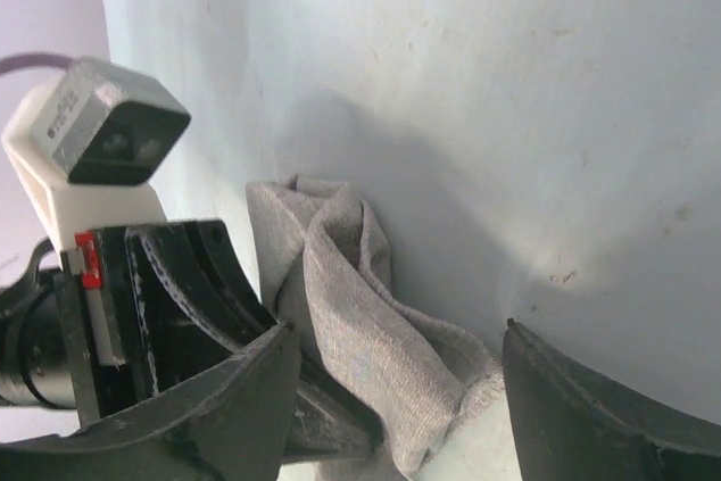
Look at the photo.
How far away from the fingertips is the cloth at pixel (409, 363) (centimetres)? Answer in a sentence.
From the end effector fingertips to the cloth at pixel (409, 363) it is 1.1 cm.
